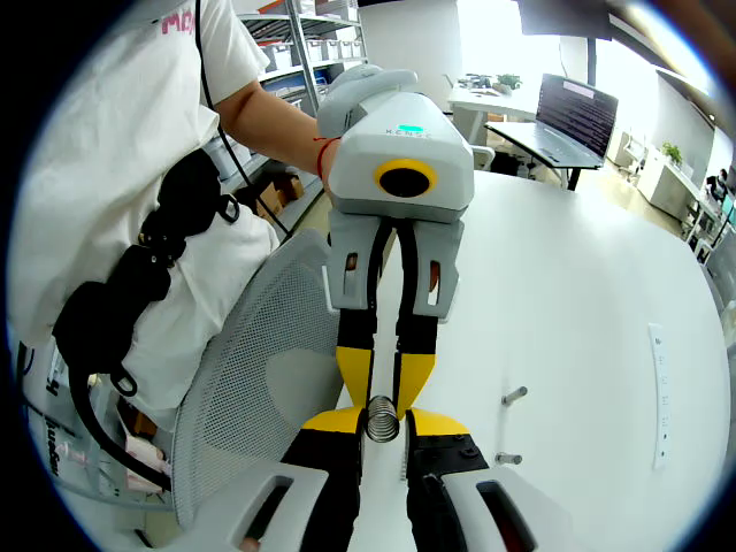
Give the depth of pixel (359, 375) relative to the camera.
approximately 0.135 m

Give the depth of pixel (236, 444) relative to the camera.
approximately 0.211 m

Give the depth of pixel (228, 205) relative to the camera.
approximately 0.225 m

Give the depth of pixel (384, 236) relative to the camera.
approximately 0.152 m

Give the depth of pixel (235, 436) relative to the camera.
approximately 0.216 m

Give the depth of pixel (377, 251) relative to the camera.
approximately 0.149 m

